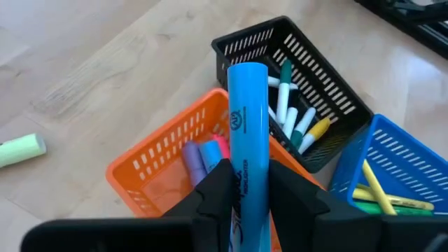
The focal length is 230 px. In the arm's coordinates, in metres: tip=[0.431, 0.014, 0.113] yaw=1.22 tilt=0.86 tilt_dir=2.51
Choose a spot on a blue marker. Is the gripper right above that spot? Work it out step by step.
Blue marker: pixel (248, 105)
Where the gripper would land: (246, 168)
Error right in the image: about -0.009 m
Error up in the image: about 0.017 m
Image right, in the arm's axes = (cos(yaw), sin(yaw)) = (cos(1.22), sin(1.22)) = (0.344, 0.939)
Image up, in the arm's axes = (-sin(yaw), cos(yaw)) = (-0.939, 0.344)
Move = error right * image right + error up * image up = -0.009 * (0.344, 0.939) + 0.017 * (-0.939, 0.344) = (-0.019, -0.003) m
Target = tip + move = (0.431, 0.014) + (-0.019, -0.003) = (0.412, 0.011) m
Length of the move = sqrt((-0.019)^2 + (-0.003)^2) = 0.019 m
Lined up (within 0.02 m)? 0.019 < 0.02, so yes
